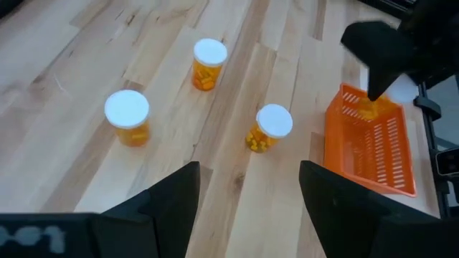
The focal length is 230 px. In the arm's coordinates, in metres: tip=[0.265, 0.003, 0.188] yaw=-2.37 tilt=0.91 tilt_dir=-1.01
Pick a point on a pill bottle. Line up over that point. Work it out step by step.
Pill bottle: pixel (271, 128)
Where the gripper would land: (196, 228)
Gap right in the image ~ 0.071 m
Gap up in the image ~ 0.105 m
Image right, in the arm's axes = (cos(yaw), sin(yaw)) = (cos(-2.37), sin(-2.37)) = (-0.717, -0.697)
Image up, in the arm's axes = (-sin(yaw), cos(yaw)) = (0.697, -0.717)
Move = gap right * image right + gap up * image up = 0.071 * (-0.717, -0.697) + 0.105 * (0.697, -0.717) = (0.022, -0.125) m
New position = tip + move = (0.265, 0.003) + (0.022, -0.125) = (0.287, -0.122) m
Distance to move = sqrt(0.022**2 + (-0.125)**2) = 0.127 m
Already lined up (within 0.02 m)? 0.127 >= 0.02, so no
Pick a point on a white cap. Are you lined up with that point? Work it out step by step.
White cap: pixel (126, 104)
Where the gripper would land: (196, 228)
Gap right in the image ~ -0.093 m
Gap up in the image ~ 0.110 m
Image right, in the arm's axes = (cos(yaw), sin(yaw)) = (cos(-2.37), sin(-2.37)) = (-0.717, -0.697)
Image up, in the arm's axes = (-sin(yaw), cos(yaw)) = (0.697, -0.717)
Move = gap right * image right + gap up * image up = -0.093 * (-0.717, -0.697) + 0.110 * (0.697, -0.717) = (0.143, -0.014) m
New position = tip + move = (0.265, 0.003) + (0.143, -0.014) = (0.408, -0.011) m
Distance to move = sqrt(0.143**2 + (-0.014)**2) = 0.144 m
Lined up (within 0.02 m)? 0.144 >= 0.02, so no
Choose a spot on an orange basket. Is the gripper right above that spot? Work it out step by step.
Orange basket: pixel (367, 144)
Where the gripper would land: (196, 228)
Gap right in the image ~ 0.276 m
Gap up in the image ~ 0.140 m
Image right, in the arm's axes = (cos(yaw), sin(yaw)) = (cos(-2.37), sin(-2.37)) = (-0.717, -0.697)
Image up, in the arm's axes = (-sin(yaw), cos(yaw)) = (0.697, -0.717)
Move = gap right * image right + gap up * image up = 0.276 * (-0.717, -0.697) + 0.140 * (0.697, -0.717) = (-0.100, -0.293) m
New position = tip + move = (0.265, 0.003) + (-0.100, -0.293) = (0.165, -0.290) m
Distance to move = sqrt((-0.100)**2 + (-0.293)**2) = 0.310 m
Lined up (within 0.02 m)? 0.310 >= 0.02, so no
